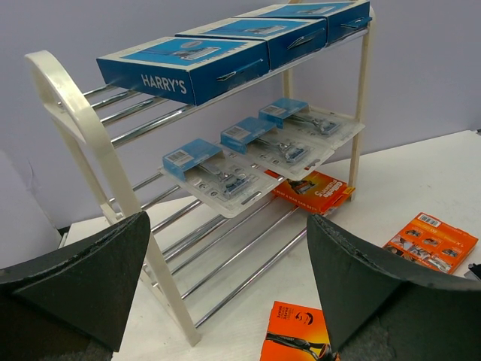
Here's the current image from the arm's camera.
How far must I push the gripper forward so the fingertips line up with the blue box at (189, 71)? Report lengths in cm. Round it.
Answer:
16 cm along the approach axis.
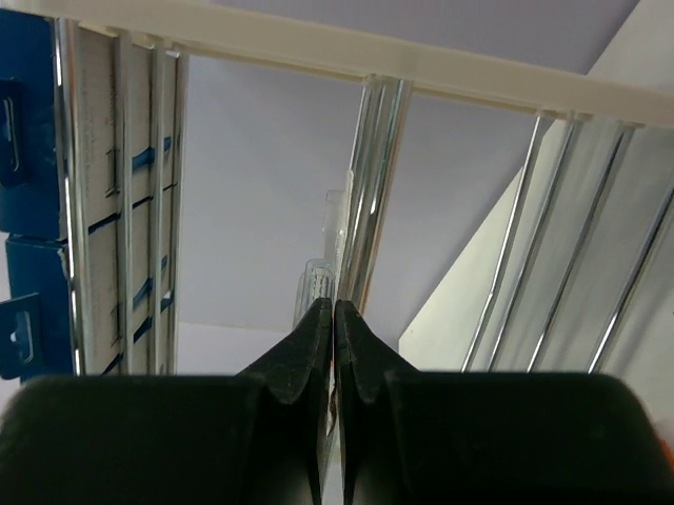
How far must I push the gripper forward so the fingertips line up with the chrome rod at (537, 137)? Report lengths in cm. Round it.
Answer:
25 cm along the approach axis.
